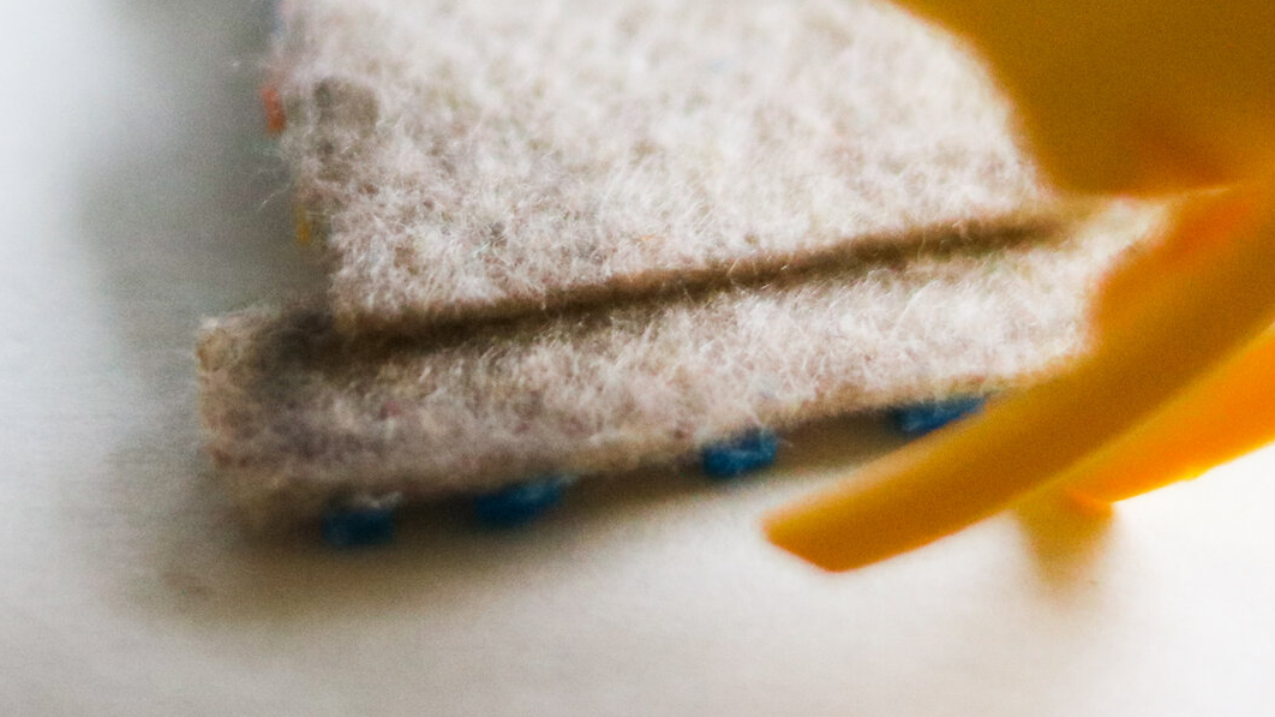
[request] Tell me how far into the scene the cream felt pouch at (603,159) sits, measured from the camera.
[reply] About 8.1 in.
